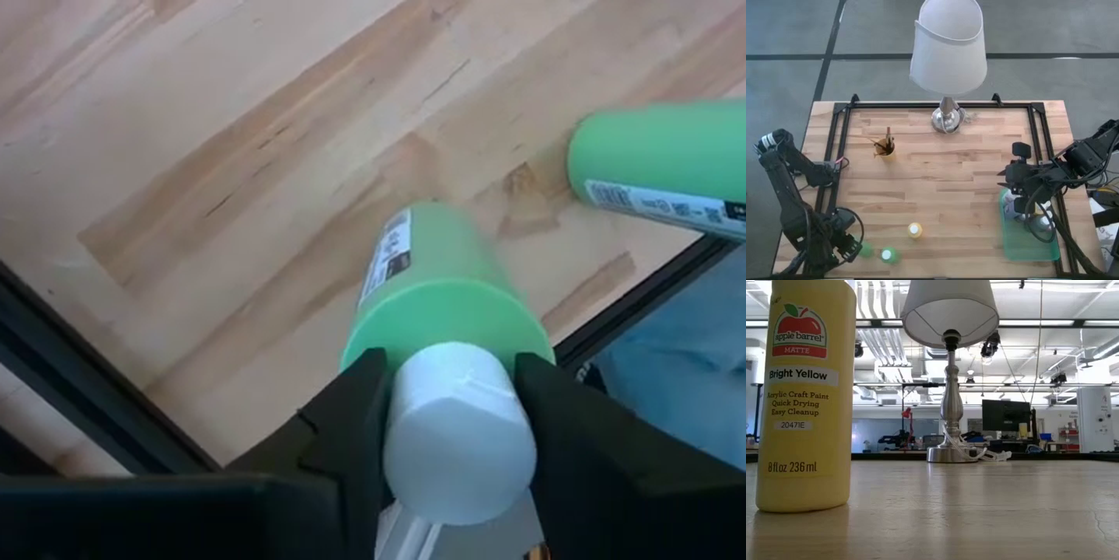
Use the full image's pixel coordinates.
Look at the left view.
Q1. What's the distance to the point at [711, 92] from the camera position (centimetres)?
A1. 24.1 centimetres

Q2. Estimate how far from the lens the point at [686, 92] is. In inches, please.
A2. 9.4 inches

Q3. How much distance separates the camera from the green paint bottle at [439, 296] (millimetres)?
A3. 105 millimetres

